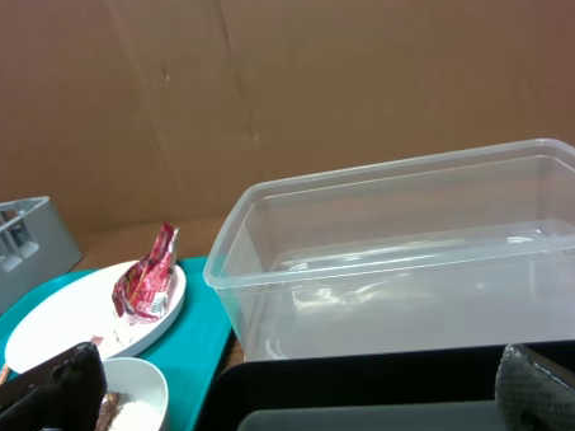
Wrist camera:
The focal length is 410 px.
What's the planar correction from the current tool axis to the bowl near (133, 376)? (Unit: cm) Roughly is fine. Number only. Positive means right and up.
[-13, -17]

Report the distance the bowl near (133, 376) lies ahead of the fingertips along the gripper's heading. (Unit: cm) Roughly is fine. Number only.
16

